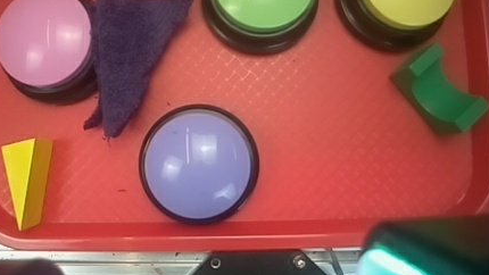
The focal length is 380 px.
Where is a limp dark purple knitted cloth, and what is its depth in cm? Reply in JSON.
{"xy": [129, 49], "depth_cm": 25.4}
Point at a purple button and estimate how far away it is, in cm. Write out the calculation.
Pixel: (201, 164)
Edges: (140, 164), (257, 164)
Size in the image = 257 - 140 = 117 px
Actual size ≈ 7.9 cm
Depth = focal length * actual size / size in the image = 380 * 7.9 / 117 = 25.7 cm
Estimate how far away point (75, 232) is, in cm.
27.2
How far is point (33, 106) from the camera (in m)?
0.284
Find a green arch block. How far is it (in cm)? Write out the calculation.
Pixel: (440, 89)
Edges: (410, 56), (470, 128)
Size in the image = sqrt((470 - 410)^2 + (128 - 56)^2) = 94 px
Actual size ≈ 6.8 cm
Depth = focal length * actual size / size in the image = 380 * 6.8 / 94 = 27.5 cm
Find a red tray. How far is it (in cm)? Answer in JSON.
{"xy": [354, 155], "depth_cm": 28.6}
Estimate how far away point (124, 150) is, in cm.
28.4
